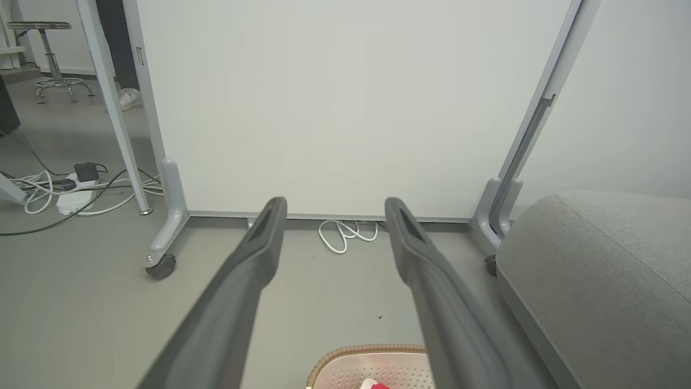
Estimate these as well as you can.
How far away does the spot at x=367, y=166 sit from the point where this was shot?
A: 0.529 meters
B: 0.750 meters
B

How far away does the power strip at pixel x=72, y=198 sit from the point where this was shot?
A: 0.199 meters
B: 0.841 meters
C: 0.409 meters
B

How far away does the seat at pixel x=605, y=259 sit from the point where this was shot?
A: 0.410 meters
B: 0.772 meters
A

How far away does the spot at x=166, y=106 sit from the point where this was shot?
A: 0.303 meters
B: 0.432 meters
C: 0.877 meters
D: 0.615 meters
D

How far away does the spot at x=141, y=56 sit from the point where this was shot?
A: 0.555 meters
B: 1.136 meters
A

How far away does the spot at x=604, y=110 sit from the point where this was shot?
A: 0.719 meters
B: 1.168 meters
A

